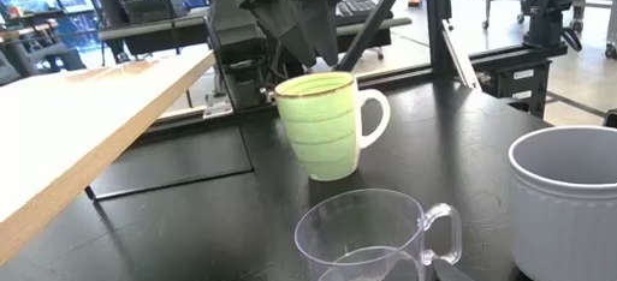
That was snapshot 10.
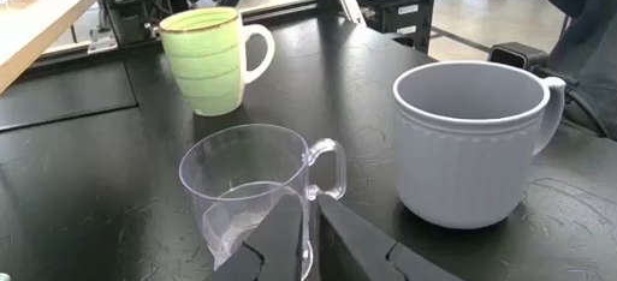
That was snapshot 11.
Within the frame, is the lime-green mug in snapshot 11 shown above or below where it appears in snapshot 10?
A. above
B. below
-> A.
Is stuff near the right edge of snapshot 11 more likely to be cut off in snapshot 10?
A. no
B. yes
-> B.
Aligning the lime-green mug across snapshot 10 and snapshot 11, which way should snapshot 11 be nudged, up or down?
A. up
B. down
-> B.
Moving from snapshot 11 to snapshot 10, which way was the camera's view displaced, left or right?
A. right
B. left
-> B.
